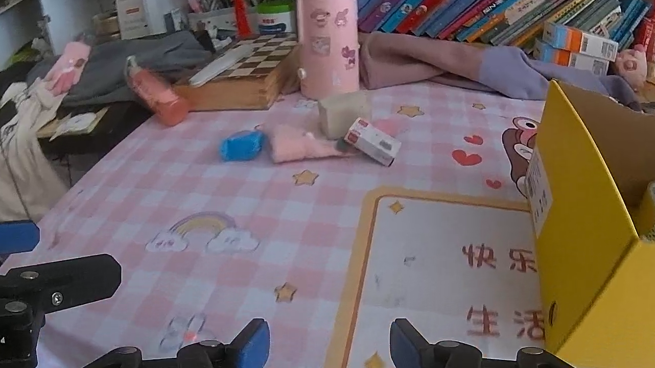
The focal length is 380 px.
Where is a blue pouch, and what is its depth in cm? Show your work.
Position in the image: (241, 146)
Edge pixels: (219, 151), (265, 142)
Span in pixels = √((265 - 219)² + (151 - 142)²) = 47 px
True span ≈ 5.0 cm
Distance from the camera = focal length · true span / span in pixels = 380 · 5.0 / 47 = 40.4 cm
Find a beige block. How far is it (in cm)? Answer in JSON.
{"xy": [340, 115], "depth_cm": 38.9}
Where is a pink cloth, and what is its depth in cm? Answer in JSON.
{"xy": [300, 144], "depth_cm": 38.5}
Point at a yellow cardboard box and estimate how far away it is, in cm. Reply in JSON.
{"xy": [611, 253], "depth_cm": 15.3}
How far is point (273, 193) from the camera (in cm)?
35.4
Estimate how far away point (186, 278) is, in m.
0.281
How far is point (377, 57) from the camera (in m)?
0.541
